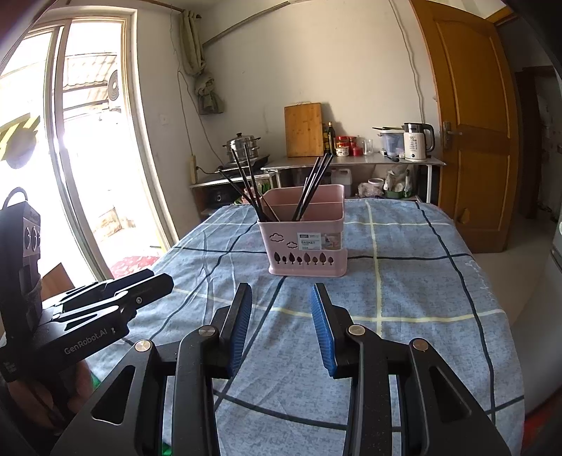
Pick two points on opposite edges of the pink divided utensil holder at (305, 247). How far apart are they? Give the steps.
Actual span ≈ 13.9 cm
Edges: (261, 234), (343, 230)
Apparent span = √((343 - 261)² + (234 - 230)²) = 82 px
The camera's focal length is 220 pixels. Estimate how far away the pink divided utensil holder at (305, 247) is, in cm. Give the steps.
Depth = focal length × actual span / apparent span = 220 × 13.9 / 82 = 37.3 cm
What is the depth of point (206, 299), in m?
0.371
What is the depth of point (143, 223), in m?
2.096
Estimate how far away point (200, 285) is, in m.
0.410
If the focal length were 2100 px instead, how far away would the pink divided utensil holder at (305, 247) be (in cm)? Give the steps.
Depth = focal length × actual span / apparent span = 2100 × 13.9 / 82 = 356.0 cm
